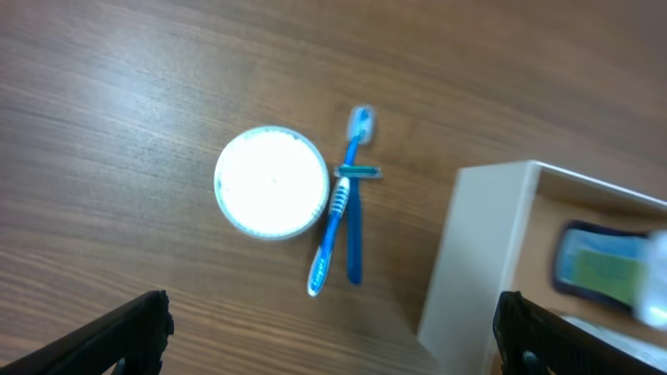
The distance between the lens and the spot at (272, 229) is 0.247 m.
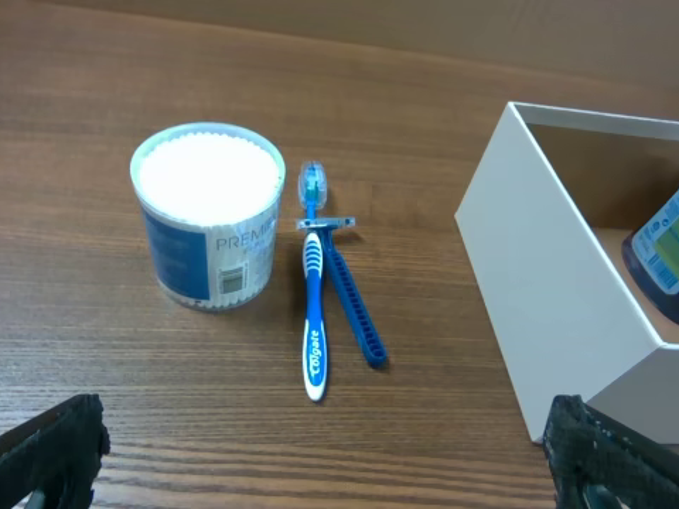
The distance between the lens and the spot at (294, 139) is 0.412 m.
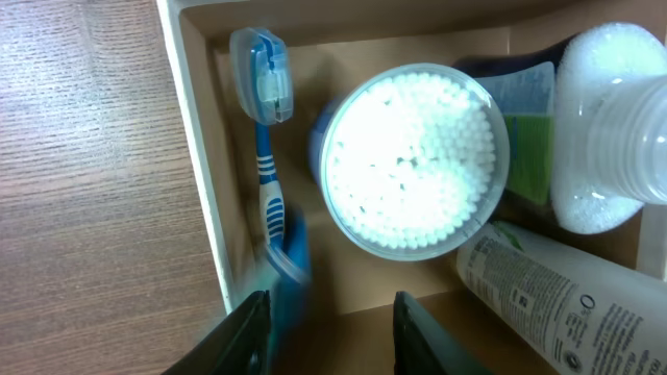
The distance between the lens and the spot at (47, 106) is 0.181 m.
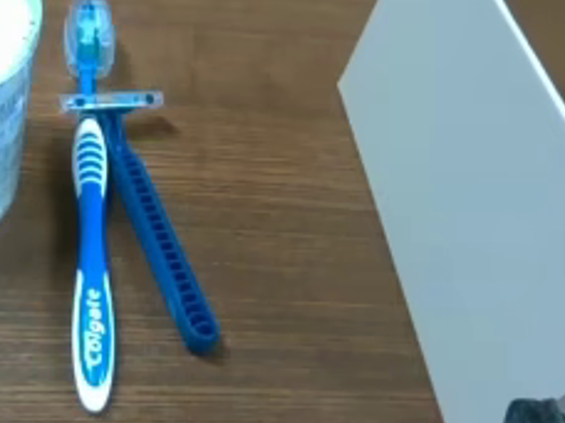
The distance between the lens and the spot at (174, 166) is 0.322 m.
